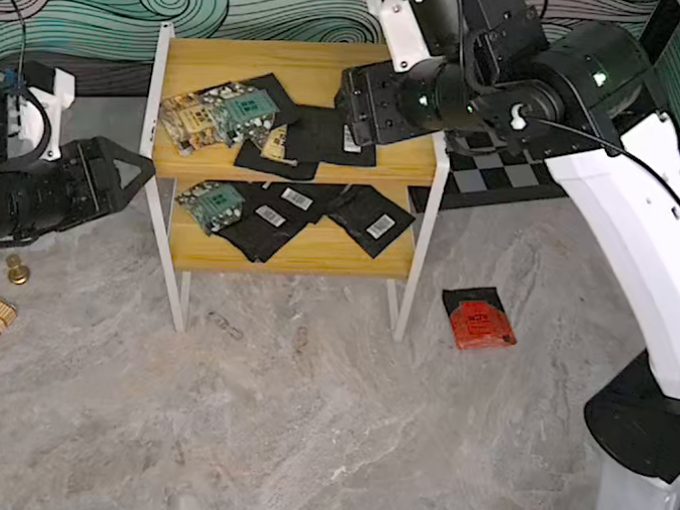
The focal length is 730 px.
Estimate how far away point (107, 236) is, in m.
1.061
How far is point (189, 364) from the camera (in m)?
0.938
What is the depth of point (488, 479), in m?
0.842
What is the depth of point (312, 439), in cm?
86.9
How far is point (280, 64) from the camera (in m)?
0.805
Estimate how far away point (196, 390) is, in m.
0.913
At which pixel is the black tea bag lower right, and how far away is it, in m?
(373, 219), 0.875 m
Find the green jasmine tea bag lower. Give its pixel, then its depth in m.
(215, 204), 0.886 m
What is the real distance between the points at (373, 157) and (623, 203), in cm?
29.1
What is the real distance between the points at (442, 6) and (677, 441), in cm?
31.8
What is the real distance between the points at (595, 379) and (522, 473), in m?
0.163
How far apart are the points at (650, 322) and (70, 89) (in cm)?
48.4
